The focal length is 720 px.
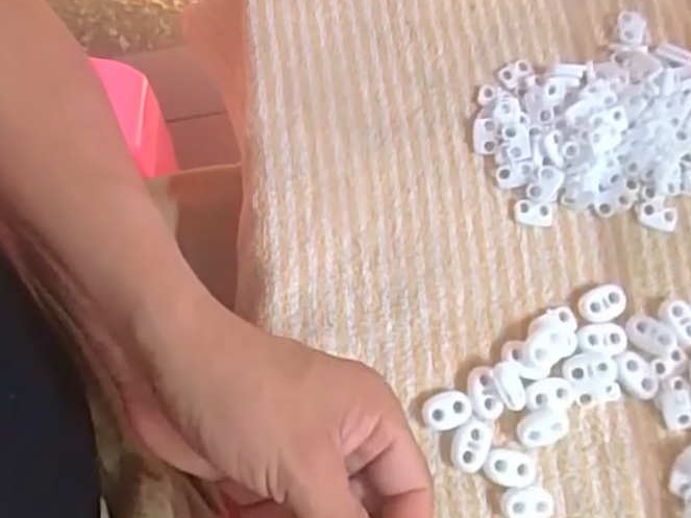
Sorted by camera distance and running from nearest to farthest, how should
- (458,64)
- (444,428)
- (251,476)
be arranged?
(251,476)
(444,428)
(458,64)

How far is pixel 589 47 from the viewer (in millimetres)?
395

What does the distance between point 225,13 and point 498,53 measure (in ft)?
0.497

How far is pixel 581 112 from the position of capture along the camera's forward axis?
0.368m

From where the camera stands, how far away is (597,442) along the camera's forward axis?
36.0cm

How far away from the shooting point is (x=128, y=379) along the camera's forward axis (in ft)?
0.906

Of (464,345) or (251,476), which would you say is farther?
(464,345)

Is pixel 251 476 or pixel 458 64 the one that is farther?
pixel 458 64

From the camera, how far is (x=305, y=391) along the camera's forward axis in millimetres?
269

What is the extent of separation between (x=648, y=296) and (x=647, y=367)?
0.115 ft

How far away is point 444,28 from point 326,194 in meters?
0.112

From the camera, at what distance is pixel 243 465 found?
0.259 metres

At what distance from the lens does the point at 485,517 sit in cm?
34.4

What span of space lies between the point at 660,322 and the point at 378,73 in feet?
0.585

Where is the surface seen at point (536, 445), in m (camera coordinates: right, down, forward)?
(0.081, 0.080, 0.347)

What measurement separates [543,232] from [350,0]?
15.6 cm

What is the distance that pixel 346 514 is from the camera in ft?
0.887

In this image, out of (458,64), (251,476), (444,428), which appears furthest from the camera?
(458,64)

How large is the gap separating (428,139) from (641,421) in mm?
161

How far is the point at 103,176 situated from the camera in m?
0.278

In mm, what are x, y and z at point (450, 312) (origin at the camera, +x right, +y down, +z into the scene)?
(48, 23, 358)

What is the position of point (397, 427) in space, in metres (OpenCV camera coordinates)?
(0.018, 0.064, 0.297)
